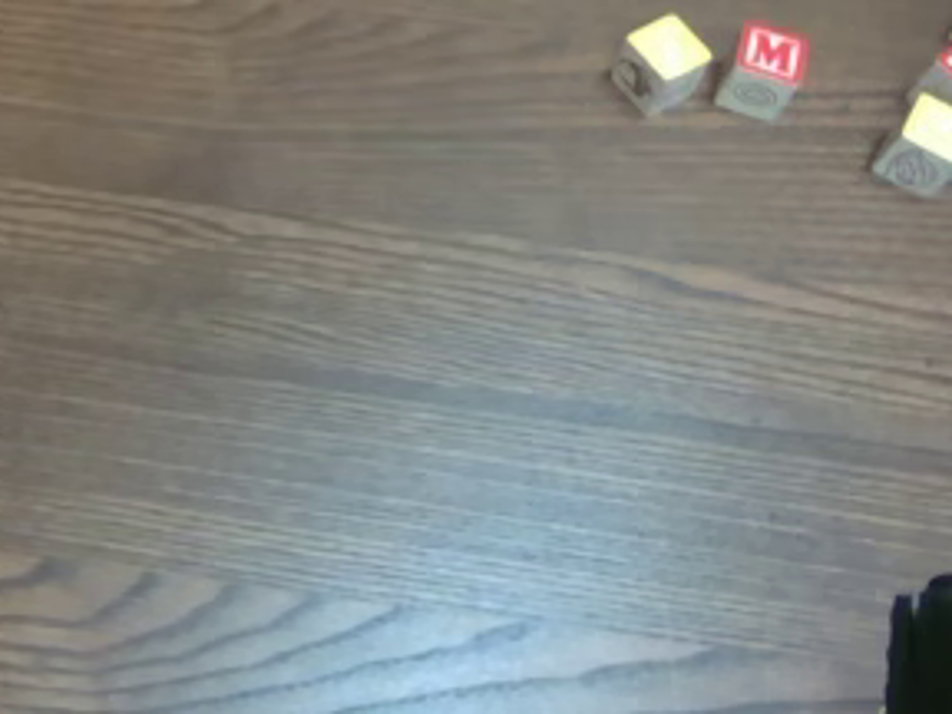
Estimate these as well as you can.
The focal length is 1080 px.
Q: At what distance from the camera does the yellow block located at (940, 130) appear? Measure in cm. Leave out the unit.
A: 48.2
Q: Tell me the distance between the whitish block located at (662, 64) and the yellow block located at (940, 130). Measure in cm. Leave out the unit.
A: 12.7
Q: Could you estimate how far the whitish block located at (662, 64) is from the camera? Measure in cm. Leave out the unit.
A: 49.1
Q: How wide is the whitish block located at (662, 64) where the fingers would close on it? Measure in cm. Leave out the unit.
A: 4.0
